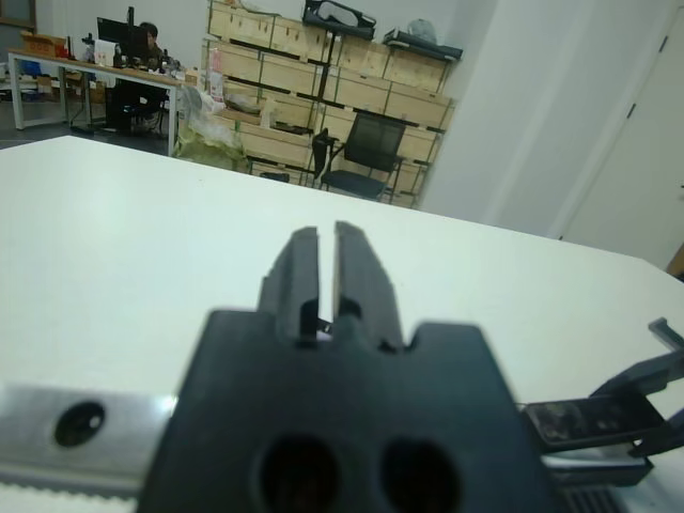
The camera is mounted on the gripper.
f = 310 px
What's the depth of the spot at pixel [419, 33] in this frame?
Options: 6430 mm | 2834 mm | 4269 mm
2834 mm
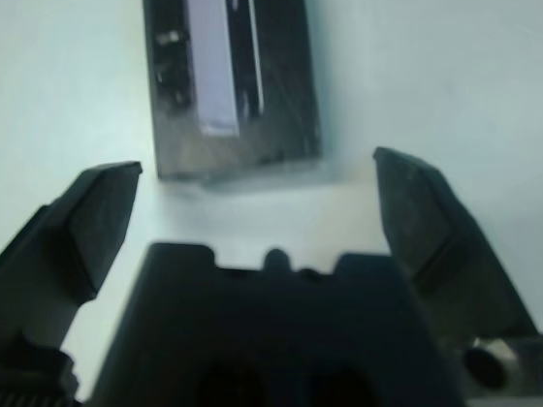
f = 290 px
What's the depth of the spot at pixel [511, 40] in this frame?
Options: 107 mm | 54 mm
107 mm
